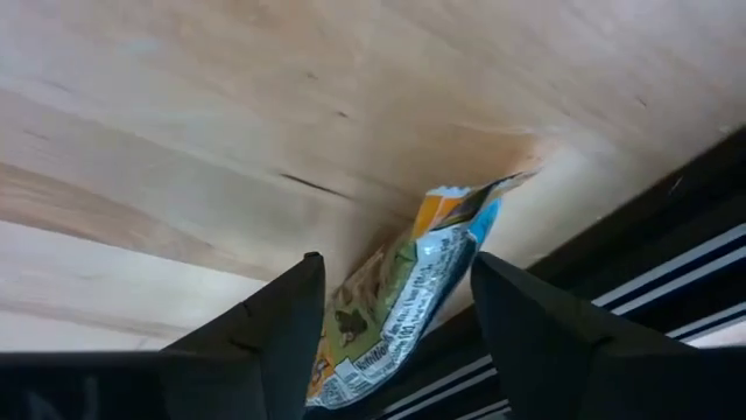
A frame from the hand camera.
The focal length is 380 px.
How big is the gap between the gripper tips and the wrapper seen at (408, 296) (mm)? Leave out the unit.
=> 14
